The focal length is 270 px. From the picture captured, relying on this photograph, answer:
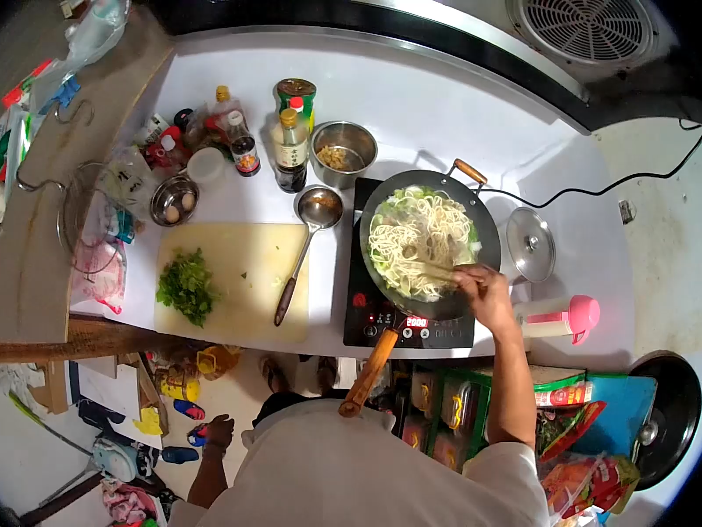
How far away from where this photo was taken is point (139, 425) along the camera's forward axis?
0.880 meters

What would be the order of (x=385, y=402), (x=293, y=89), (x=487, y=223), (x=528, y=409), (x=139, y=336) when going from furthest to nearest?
(x=385, y=402)
(x=139, y=336)
(x=487, y=223)
(x=293, y=89)
(x=528, y=409)

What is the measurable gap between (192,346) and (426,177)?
1.137m

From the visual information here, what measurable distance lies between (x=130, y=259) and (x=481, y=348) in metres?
1.052

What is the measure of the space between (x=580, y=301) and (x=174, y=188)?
1106 mm

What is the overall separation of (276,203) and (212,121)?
1.021 feet

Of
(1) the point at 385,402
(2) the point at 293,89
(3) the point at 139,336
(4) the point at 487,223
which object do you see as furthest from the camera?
(1) the point at 385,402

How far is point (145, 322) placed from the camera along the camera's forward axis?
1.834 feet

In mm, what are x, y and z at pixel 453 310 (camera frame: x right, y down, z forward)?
(246, 111, 606)

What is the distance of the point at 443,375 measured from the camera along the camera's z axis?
799 mm

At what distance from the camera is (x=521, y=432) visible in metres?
0.296

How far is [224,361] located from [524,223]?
1.367 metres

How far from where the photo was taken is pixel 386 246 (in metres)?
0.592

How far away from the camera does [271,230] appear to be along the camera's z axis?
66.7 centimetres

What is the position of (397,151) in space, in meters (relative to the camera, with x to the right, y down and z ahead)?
(0.150, -0.352, 0.792)

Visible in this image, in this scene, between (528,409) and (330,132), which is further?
(330,132)

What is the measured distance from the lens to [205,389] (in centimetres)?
119.5

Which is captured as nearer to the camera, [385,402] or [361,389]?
[361,389]

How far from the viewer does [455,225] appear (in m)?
0.623

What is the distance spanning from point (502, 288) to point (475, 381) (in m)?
0.427

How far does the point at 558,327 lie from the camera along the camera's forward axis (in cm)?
53.4

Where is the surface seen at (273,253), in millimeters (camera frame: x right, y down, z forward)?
(-193, -26, 657)

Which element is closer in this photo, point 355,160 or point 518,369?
point 518,369
